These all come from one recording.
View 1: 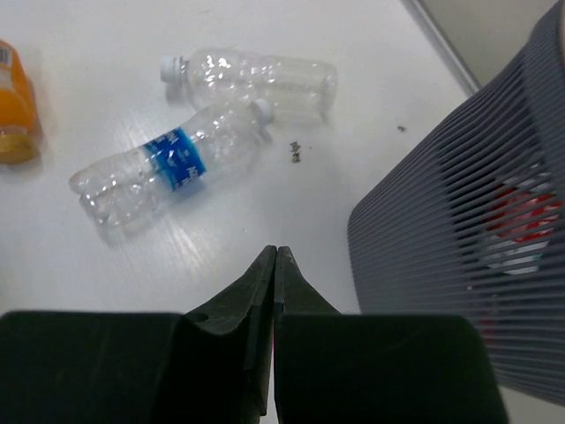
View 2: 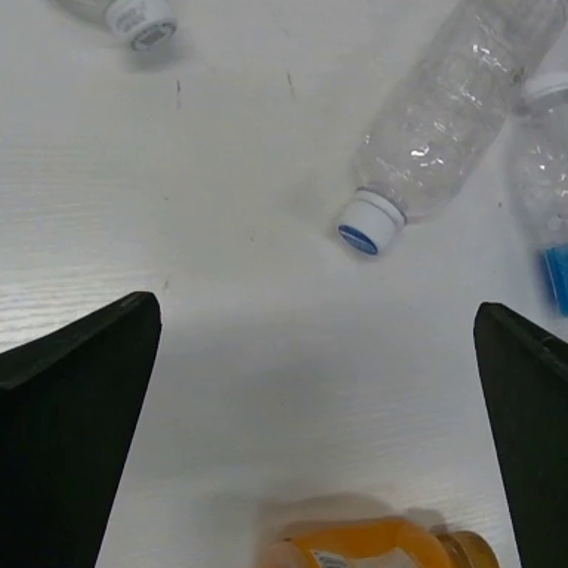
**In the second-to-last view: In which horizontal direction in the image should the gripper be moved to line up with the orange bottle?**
left

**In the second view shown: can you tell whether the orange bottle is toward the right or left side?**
right

